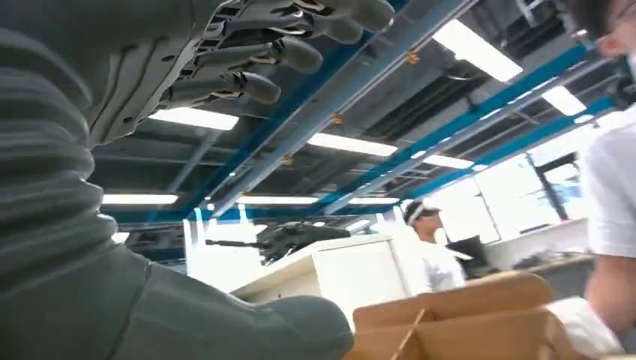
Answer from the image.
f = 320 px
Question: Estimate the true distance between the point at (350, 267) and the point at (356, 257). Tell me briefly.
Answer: Somewhere around 2.6 centimetres.

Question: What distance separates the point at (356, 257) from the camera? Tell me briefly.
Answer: Close to 61.5 centimetres.

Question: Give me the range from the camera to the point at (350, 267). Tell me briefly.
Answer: Looks like 59.7 centimetres.

